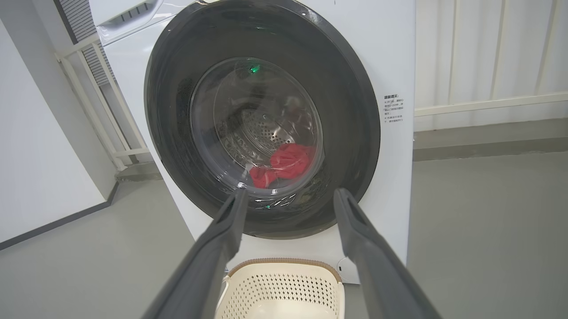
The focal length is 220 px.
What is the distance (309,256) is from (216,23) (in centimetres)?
52.6

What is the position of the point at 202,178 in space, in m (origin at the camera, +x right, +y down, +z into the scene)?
(-0.187, 0.043, 0.501)

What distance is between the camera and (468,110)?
44.14 inches

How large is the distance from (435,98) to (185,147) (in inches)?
46.42

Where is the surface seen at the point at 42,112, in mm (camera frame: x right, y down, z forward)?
(-1315, -257, 1123)

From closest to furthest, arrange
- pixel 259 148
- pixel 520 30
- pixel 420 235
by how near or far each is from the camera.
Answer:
pixel 259 148 < pixel 420 235 < pixel 520 30

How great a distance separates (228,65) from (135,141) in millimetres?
1550

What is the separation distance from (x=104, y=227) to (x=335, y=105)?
139.6 centimetres

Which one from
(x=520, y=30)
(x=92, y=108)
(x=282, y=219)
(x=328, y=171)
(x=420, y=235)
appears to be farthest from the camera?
(x=92, y=108)

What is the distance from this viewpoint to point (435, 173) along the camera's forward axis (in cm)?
96.6

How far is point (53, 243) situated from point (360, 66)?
1.669m

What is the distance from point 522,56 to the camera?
890 millimetres

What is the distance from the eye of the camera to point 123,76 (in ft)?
1.489

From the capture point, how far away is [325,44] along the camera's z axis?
0.970 feet

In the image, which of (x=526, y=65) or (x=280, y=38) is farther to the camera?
(x=526, y=65)

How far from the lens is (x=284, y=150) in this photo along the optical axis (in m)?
0.539

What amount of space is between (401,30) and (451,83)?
37.70 inches

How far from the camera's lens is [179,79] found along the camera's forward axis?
41.1 centimetres

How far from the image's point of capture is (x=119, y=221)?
1172 millimetres

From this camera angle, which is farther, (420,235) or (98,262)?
(98,262)

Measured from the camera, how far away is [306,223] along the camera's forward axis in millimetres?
446

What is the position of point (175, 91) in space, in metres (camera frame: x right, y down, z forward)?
(-0.213, -0.133, 0.425)
